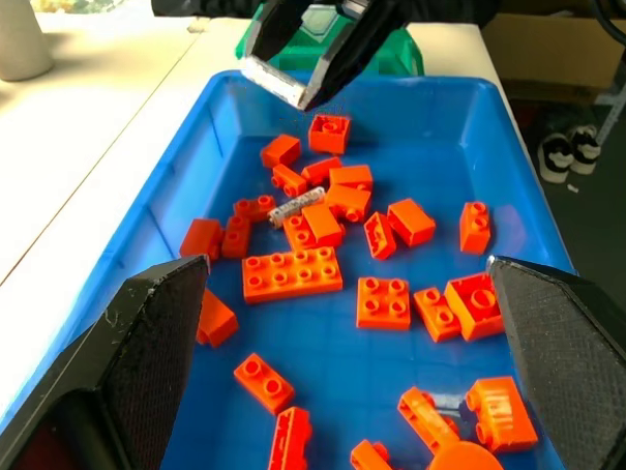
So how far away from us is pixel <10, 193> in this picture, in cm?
34.1 cm
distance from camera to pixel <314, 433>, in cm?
19.6 cm
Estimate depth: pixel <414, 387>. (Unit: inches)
7.7 in
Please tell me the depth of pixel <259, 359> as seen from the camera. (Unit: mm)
213 mm
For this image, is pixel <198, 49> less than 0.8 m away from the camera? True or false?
True
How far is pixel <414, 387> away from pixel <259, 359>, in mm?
79 mm
